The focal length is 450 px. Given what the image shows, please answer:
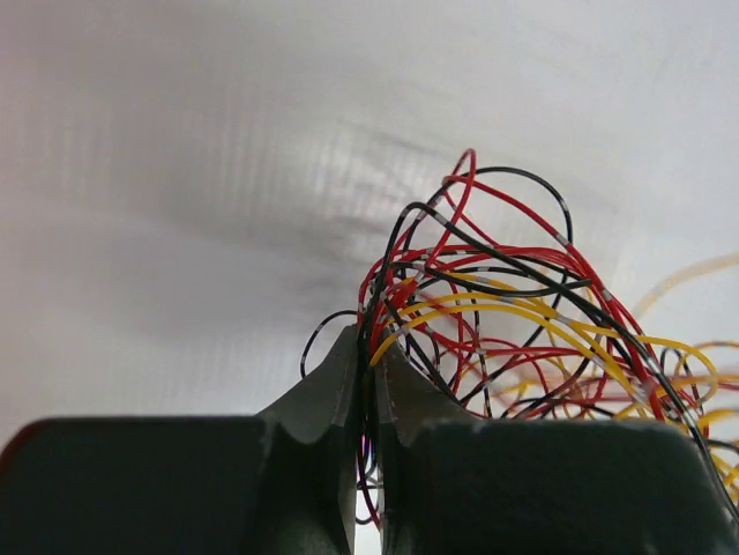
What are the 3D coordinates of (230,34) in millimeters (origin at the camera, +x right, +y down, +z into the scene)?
(-38, -81, 143)

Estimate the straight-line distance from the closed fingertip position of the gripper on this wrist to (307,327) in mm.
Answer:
31

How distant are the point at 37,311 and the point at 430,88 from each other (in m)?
0.16

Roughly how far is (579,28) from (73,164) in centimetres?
18.6

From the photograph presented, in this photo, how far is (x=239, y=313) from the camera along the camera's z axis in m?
0.17

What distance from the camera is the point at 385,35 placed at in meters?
0.15

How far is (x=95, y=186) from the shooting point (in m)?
0.15

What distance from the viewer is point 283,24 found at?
0.14 m

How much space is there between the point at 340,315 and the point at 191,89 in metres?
0.09

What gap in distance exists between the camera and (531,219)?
0.17 meters

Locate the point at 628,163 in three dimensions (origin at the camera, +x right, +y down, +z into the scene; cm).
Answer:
(11.8, -5.3, 18.5)

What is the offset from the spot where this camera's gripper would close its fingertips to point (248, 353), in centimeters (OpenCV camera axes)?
(-3.8, 0.8, 2.4)

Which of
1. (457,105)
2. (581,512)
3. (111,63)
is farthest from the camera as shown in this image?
(457,105)

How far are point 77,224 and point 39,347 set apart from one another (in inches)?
1.79

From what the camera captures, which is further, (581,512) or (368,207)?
(368,207)

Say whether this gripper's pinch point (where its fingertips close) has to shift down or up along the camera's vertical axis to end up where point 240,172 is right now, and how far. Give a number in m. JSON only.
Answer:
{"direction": "up", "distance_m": 0.057}

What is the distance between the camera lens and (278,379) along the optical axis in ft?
0.59

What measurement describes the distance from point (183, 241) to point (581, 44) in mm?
167

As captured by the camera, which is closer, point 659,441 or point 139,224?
point 659,441

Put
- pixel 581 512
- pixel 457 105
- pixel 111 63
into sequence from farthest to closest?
pixel 457 105
pixel 111 63
pixel 581 512

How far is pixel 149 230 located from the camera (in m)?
0.15

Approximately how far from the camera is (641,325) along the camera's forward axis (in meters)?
0.21

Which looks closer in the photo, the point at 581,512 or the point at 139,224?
the point at 581,512

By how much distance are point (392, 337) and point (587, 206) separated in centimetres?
11.8

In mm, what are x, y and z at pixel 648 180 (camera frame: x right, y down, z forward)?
(130, -47, 189)

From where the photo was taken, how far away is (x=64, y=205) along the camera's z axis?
0.15m

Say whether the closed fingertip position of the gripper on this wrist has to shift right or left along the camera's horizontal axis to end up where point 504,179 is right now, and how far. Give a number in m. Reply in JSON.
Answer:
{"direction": "right", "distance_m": 0.062}
